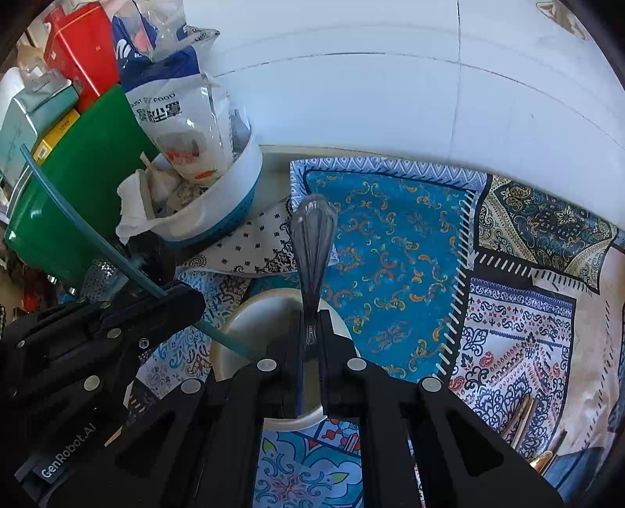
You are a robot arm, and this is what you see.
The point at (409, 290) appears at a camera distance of 0.226 meters.
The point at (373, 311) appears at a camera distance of 0.226 meters.
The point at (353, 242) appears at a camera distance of 0.267 meters.
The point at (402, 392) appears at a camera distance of 0.067 meters.
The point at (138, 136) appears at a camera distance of 0.269 meters.
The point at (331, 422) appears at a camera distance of 0.185 meters.
